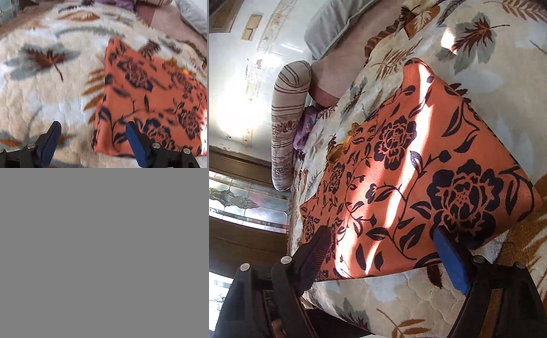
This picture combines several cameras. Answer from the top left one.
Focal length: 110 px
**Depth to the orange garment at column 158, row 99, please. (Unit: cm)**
Maybe 19.4 centimetres.

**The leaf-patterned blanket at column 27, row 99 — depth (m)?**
About 0.151 metres.

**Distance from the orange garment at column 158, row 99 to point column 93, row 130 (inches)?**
Straight line: 5.1 inches.

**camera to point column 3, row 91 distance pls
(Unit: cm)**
I'd estimate 14.3 centimetres.

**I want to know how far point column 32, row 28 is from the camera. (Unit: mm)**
It's about 285 millimetres away.

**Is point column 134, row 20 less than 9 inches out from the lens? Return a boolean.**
false

